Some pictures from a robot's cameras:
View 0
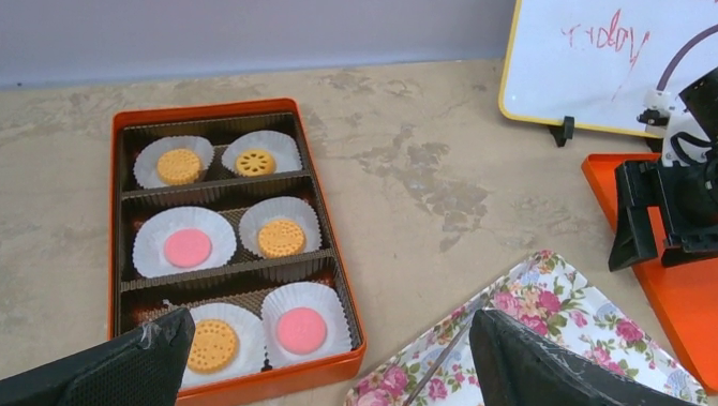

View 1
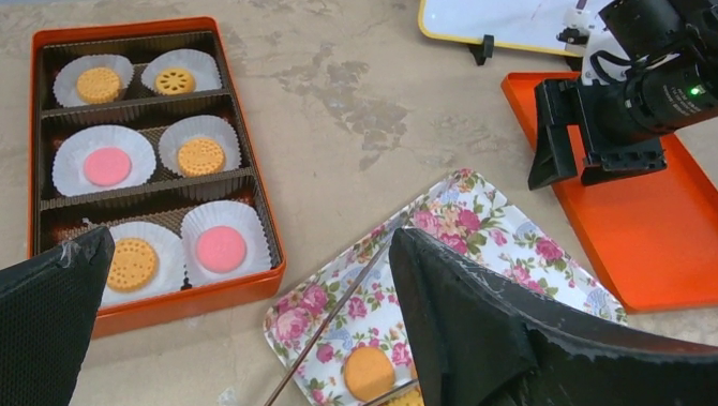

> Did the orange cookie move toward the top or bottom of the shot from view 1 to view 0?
bottom
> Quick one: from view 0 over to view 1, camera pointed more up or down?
down
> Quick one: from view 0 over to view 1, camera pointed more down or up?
down
